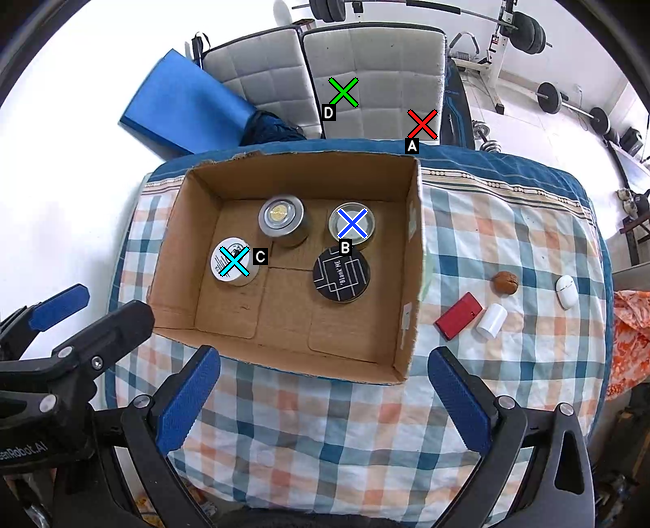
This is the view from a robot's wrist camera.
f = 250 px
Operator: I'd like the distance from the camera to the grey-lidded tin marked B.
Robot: 0.338 m
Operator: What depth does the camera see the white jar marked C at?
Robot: 0.346 m
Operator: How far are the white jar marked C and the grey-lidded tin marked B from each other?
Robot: 0.176 m
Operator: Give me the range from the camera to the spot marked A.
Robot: 0.654 m
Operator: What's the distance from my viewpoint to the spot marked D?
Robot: 0.596 m
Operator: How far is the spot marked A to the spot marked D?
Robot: 0.272 m
